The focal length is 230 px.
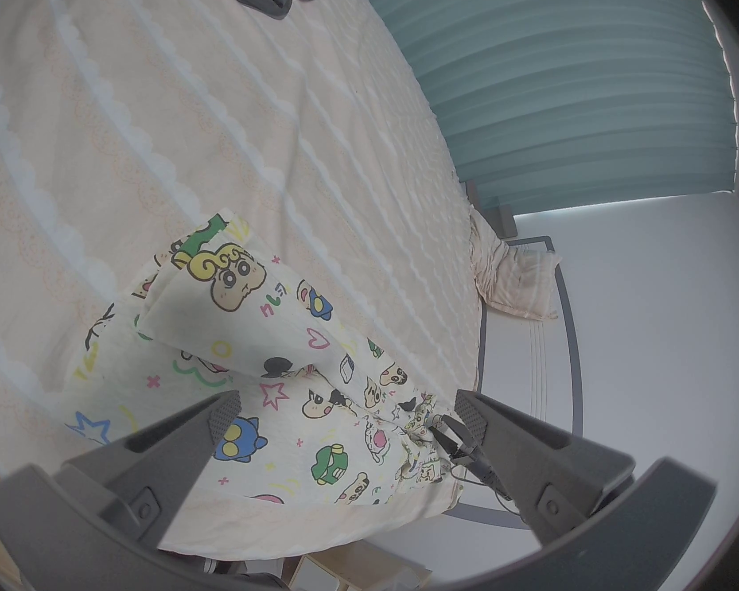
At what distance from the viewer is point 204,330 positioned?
0.105 m

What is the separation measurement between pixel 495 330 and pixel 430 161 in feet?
2.729

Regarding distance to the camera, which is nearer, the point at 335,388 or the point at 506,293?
the point at 335,388

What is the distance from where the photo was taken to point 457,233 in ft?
2.634

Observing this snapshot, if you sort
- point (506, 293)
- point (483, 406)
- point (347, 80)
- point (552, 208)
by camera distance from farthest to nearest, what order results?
point (552, 208) → point (506, 293) → point (347, 80) → point (483, 406)

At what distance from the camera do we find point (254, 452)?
0.134m

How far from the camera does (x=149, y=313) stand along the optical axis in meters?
0.084

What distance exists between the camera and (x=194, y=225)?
0.127 m

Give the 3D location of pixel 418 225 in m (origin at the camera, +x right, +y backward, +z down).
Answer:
(0.105, -0.469, -0.146)

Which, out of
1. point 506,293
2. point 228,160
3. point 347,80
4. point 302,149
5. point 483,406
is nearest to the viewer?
point 483,406

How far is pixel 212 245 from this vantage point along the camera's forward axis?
108mm

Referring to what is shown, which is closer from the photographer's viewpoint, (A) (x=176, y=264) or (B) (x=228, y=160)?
(A) (x=176, y=264)

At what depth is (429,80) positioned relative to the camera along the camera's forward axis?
3.113ft

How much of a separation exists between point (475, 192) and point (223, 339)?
70.36 inches

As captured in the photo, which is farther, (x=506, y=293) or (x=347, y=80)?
(x=506, y=293)

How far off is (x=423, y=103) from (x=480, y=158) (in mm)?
676

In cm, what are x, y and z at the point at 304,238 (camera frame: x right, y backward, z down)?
(-6.3, -21.3, -5.5)

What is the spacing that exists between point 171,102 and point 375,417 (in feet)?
1.234

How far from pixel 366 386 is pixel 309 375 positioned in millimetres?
82

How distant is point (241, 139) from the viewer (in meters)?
0.154

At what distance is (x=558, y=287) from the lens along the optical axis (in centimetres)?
101.2

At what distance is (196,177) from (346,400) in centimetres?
23.6

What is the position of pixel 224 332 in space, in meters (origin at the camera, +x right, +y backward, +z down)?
(-0.081, -0.113, 0.022)
